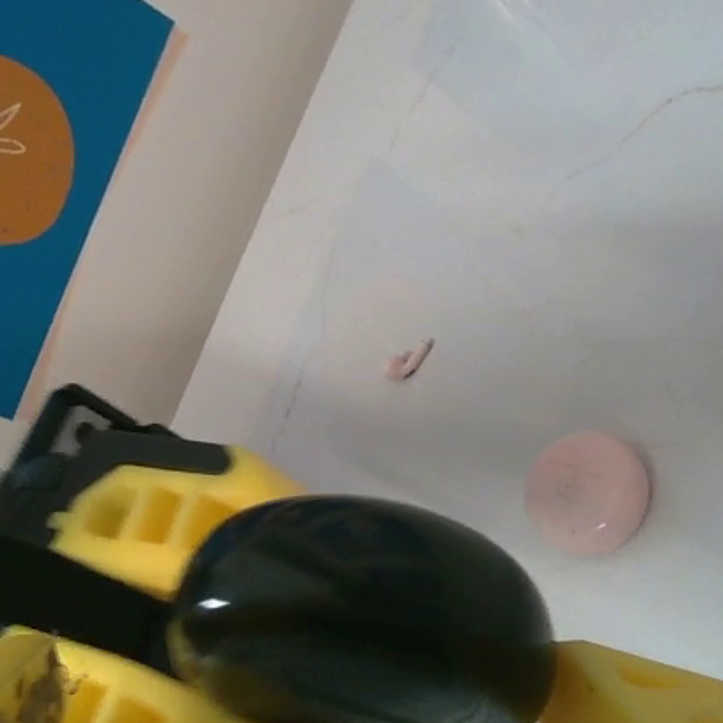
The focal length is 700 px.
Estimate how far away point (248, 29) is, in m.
0.689
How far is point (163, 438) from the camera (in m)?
0.131
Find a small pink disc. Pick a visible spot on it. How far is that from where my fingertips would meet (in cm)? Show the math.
Where the fingertips would meet: at (300, 672), depth ≈ 9.4 cm
Small pink disc: at (587, 486), depth ≈ 26.7 cm
Forward = object depth - fingertip depth = 26.7 - 9.4 = 17.3 cm
Right of the fingertips ≈ 11.3 cm
Down from the fingertips ≈ -0.9 cm
Total distance = √(forward² + right² + down²) = √(17.3² + 11.3² + (-0.9)²) = 20.7 cm
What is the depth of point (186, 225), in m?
0.709
